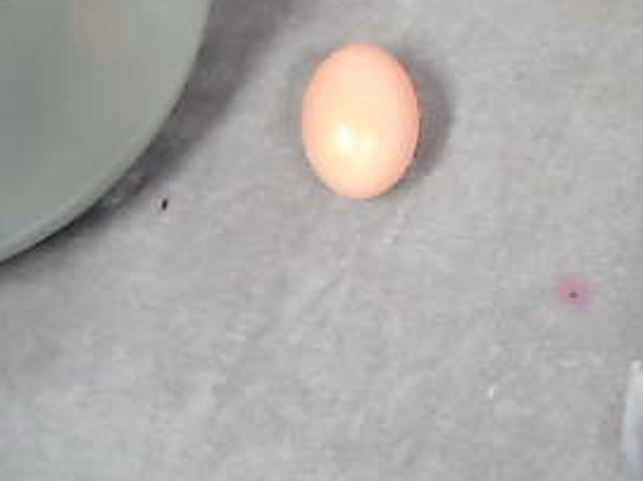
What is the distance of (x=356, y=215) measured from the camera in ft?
1.31

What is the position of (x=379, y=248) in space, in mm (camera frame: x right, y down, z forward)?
(21, 3, 392)

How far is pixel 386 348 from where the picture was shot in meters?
0.38

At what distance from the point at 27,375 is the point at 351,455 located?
0.13 m

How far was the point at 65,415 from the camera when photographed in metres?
0.39

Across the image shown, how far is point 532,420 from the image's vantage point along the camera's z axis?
35.9cm

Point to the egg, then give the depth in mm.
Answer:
(363, 122), 373 mm

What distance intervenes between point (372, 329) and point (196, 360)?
2.57 inches

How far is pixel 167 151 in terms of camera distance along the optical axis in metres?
0.42

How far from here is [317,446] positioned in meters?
0.37

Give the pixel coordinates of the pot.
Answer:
(5, 75)

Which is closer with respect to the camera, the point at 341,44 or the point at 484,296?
the point at 484,296

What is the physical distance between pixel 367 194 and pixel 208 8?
3.82 inches

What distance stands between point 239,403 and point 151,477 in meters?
0.04

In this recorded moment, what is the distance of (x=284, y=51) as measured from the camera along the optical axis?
431 mm

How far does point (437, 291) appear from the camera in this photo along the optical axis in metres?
0.38

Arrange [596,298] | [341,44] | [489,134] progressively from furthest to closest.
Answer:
[341,44], [489,134], [596,298]

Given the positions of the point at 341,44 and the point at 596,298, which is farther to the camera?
the point at 341,44

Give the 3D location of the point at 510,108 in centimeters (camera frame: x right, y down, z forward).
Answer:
(7.1, -5.0, 40.2)
